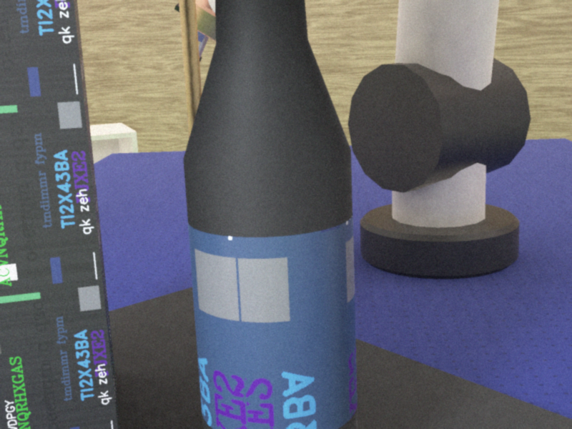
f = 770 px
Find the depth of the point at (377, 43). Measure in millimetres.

3028 mm.

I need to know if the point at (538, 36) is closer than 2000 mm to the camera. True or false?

False.

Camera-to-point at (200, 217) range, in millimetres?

261 mm.

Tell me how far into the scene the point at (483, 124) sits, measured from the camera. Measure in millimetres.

578 mm.

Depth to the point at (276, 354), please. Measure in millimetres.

260 mm.

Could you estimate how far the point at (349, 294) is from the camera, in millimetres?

274 mm.

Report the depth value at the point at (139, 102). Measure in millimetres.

3549 mm.

